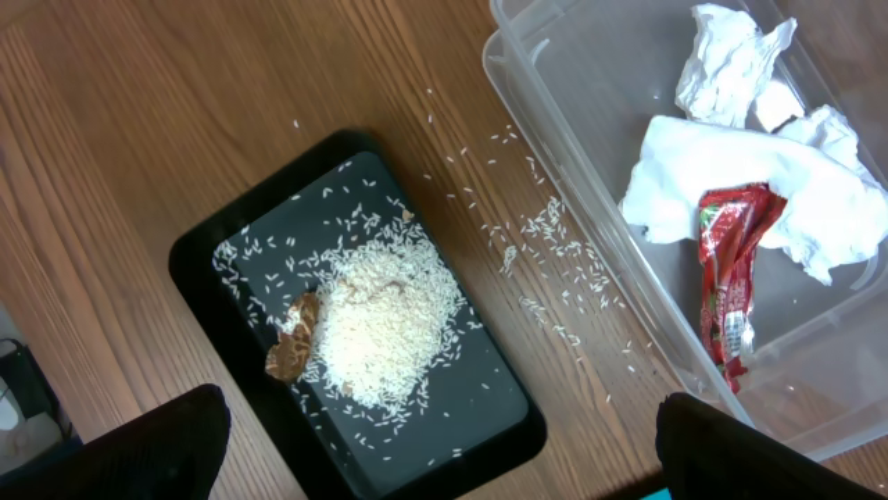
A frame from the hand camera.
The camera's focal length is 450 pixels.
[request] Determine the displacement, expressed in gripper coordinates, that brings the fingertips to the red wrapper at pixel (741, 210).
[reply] In gripper coordinates, the offset from the fingertips to the red wrapper at pixel (741, 210) is 19.6 cm right, 3.3 cm down and 20.8 cm forward.
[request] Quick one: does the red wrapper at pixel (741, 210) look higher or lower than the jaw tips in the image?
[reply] The red wrapper at pixel (741, 210) is higher in the image.
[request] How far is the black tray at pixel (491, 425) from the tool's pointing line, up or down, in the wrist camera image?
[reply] Around 21.1 cm down, I think.
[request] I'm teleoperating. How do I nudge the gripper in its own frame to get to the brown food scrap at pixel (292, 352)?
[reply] In the tool frame, the offset from the fingertips to the brown food scrap at pixel (292, 352) is 11.9 cm left, 15.0 cm down and 20.8 cm forward.
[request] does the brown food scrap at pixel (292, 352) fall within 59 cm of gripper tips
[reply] yes
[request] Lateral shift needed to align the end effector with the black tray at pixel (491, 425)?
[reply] 3.7 cm right to line up with the black tray at pixel (491, 425).
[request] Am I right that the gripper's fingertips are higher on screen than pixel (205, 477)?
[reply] Yes.
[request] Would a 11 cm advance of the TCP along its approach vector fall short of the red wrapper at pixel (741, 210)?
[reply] yes
